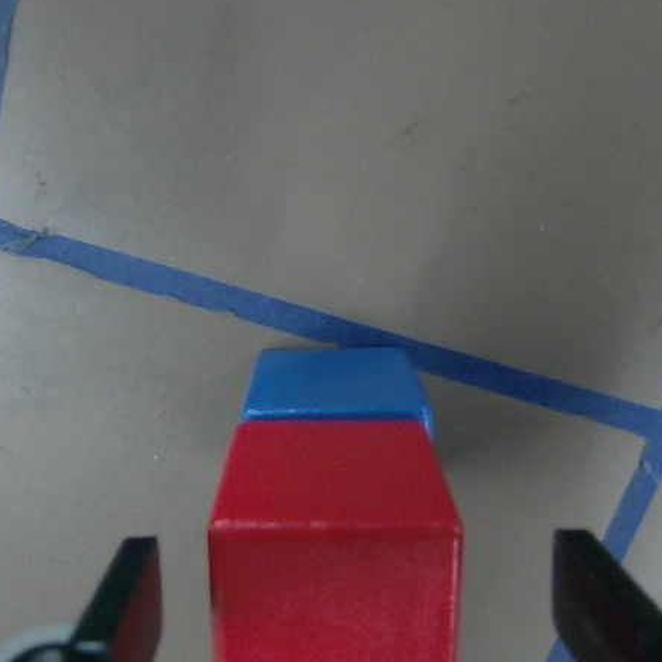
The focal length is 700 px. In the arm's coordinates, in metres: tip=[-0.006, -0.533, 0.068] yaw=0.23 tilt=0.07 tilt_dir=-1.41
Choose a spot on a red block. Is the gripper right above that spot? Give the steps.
Red block: pixel (336, 544)
Where the gripper would land: (352, 555)
Gap right in the picture ≈ -0.005 m
Gap up in the picture ≈ 0.015 m
Picture right, in the arm's axes = (cos(yaw), sin(yaw)) = (cos(0.23), sin(0.23)) = (0.974, 0.228)
Picture up, in the arm's axes = (-sin(yaw), cos(yaw)) = (-0.228, 0.974)
Move = gap right · picture right + gap up · picture up = -0.005 · (0.974, 0.228) + 0.015 · (-0.228, 0.974) = (-0.008, 0.013) m
New position = tip + move = (-0.006, -0.533) + (-0.008, 0.013) = (-0.014, -0.520) m
Distance to move = √((-0.008)² + 0.013²) = 0.015 m
Lined up (within 0.02 m)? 0.015 < 0.02, so yes
